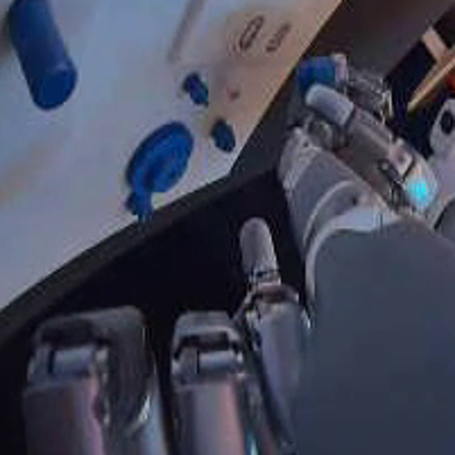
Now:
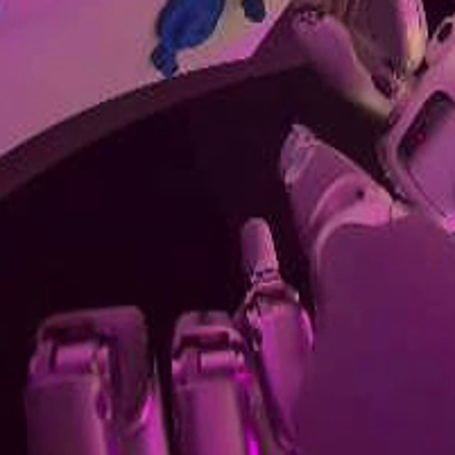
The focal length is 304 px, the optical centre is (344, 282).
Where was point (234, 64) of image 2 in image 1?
[215, 183]
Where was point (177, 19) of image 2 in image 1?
[146, 168]
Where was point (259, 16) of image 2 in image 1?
[229, 145]
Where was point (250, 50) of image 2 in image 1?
[227, 170]
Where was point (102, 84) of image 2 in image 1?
[82, 239]
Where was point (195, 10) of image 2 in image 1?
[163, 157]
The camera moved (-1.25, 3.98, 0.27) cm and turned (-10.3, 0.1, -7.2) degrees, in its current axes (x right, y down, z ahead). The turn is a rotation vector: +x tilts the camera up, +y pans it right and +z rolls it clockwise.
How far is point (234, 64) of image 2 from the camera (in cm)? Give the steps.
Same point in image 1: (215, 183)
Lens distortion: too large to triangulate
Depth: about 35.4 cm
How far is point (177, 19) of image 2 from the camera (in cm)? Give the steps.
Same point in image 1: (146, 168)
Lens distortion: too large to triangulate
Depth: about 18.1 cm
